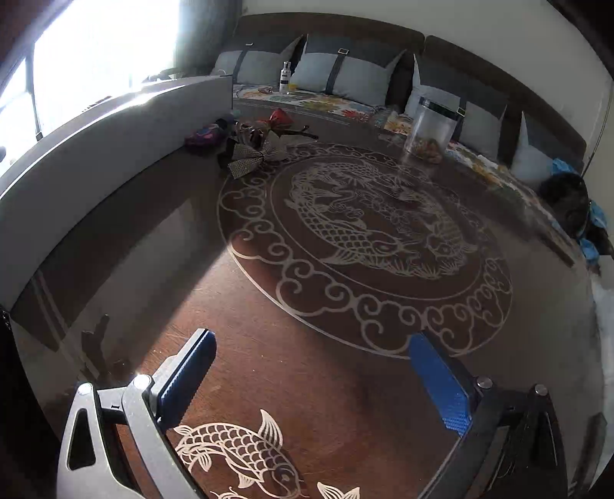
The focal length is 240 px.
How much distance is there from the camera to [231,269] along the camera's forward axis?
171 millimetres

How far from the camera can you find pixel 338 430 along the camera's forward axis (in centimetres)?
11.0

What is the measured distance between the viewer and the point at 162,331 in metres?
0.130

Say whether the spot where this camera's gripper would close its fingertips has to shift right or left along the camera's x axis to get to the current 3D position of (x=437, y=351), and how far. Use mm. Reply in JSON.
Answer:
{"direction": "right", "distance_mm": 52}

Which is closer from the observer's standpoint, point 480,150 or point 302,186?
point 302,186

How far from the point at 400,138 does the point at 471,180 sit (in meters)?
0.187

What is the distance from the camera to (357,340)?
0.149 metres

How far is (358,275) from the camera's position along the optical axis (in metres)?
0.184

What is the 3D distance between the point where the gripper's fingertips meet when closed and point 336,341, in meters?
0.027

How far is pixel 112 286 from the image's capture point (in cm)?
14.1

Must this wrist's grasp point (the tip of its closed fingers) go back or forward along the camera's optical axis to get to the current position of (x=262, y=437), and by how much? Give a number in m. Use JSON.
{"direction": "back", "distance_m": 0.027}

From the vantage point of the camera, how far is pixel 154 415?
0.173 ft

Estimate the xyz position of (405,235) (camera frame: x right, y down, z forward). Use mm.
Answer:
(96, -28, 226)

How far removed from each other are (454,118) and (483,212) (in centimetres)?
18.6

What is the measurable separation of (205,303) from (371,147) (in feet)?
1.212

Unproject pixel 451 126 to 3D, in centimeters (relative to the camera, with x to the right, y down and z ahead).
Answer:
(26.3, -25.7, 32.9)

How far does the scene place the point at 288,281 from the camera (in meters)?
0.171

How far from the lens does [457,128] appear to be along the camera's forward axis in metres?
0.861

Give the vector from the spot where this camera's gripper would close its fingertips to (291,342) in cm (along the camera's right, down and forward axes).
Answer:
(-1.3, 1.3, 1.3)

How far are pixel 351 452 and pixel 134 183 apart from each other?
0.355m

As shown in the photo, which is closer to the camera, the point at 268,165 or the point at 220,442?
the point at 220,442

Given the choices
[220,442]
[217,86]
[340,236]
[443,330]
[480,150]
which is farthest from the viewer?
[480,150]

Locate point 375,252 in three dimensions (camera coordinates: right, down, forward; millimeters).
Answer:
(57, -10, 204)

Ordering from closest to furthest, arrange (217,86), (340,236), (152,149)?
1. (340,236)
2. (152,149)
3. (217,86)

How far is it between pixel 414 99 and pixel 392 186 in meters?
1.041

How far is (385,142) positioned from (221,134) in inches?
12.12
